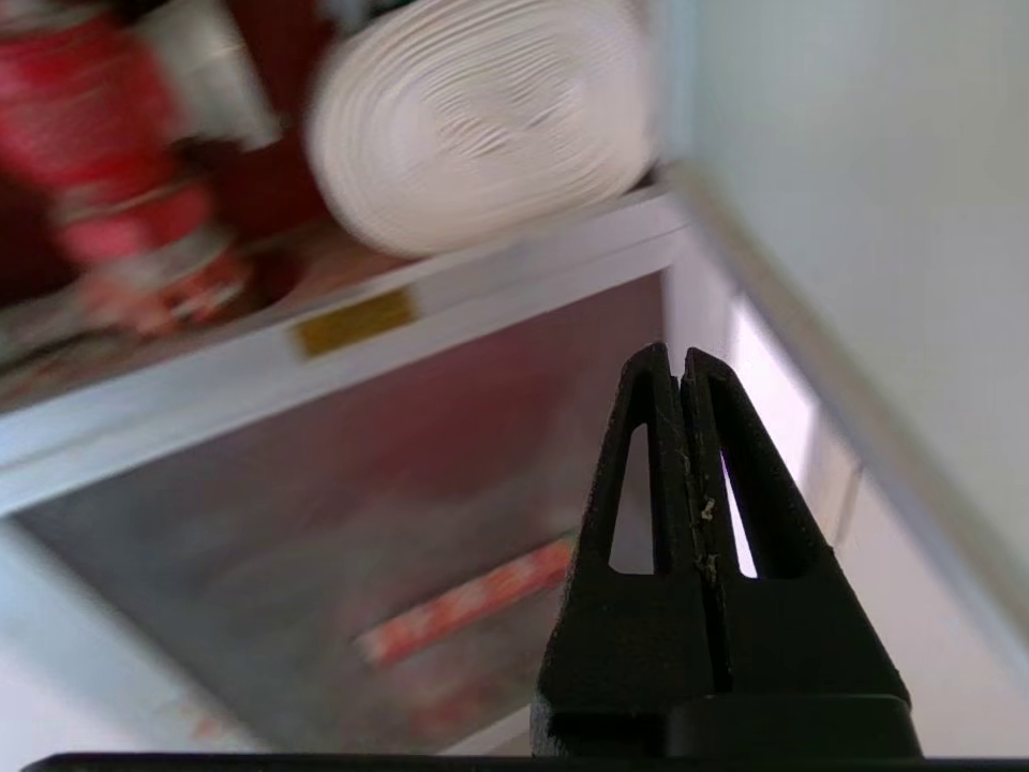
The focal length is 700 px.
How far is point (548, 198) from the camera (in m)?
0.588
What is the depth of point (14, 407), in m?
0.468
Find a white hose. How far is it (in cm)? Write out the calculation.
Pixel: (483, 108)
Edges: (308, 132), (651, 118)
Span in pixels = √((651 − 308)² + (132 − 118)²) = 343 px
True span ≈ 26.3 cm
Distance from the camera = focal length × true span / span in pixels = 700 × 26.3 / 343 = 53.7 cm
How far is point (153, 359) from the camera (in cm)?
49.5
